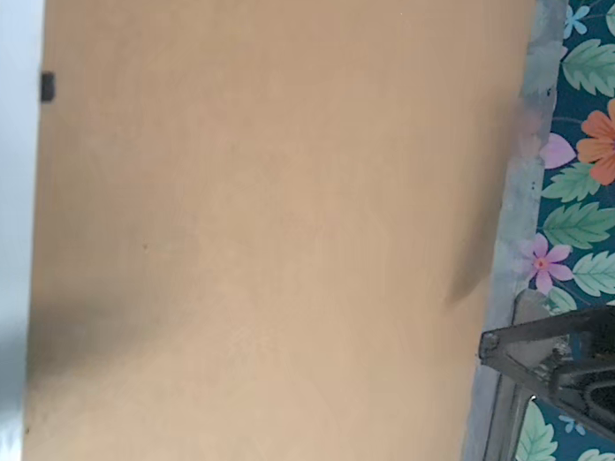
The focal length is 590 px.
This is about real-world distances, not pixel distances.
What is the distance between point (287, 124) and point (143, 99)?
5.2cm

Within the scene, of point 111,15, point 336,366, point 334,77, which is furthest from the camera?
point 336,366

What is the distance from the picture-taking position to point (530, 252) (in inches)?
26.39

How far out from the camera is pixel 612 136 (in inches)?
27.51

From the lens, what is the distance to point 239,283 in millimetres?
151

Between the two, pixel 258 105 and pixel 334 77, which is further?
pixel 334 77

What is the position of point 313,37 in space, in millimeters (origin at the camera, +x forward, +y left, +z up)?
(163, 0, 49)

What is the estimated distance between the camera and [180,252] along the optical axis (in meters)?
0.131

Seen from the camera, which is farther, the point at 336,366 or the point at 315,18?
the point at 336,366

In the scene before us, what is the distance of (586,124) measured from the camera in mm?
707

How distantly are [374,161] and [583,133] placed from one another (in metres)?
0.570

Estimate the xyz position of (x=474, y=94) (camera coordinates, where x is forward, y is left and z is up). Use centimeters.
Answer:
(31.9, -7.9, 6.3)

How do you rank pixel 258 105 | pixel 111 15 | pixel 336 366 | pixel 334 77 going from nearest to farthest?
pixel 111 15 → pixel 258 105 → pixel 334 77 → pixel 336 366

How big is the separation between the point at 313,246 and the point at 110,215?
0.260 ft

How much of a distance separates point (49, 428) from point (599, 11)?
717mm

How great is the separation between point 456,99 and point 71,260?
219 mm

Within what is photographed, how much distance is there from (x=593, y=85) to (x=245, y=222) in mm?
648

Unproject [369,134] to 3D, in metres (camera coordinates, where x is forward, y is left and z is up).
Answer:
(0.204, -0.018, 0.030)

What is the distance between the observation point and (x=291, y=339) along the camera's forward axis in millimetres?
178

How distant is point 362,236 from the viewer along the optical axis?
0.691ft

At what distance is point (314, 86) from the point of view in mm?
168

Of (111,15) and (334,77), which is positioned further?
(334,77)

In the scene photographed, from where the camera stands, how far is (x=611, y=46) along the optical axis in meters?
0.687
